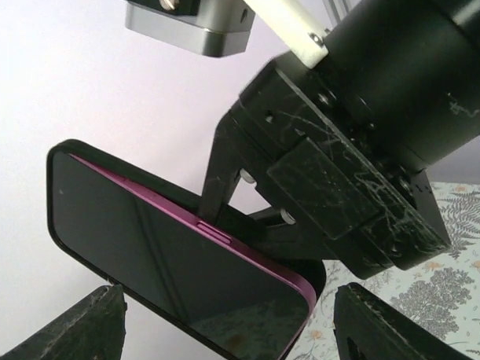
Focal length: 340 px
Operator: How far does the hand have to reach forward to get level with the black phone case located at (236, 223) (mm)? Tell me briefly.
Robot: Still 60 millimetres.
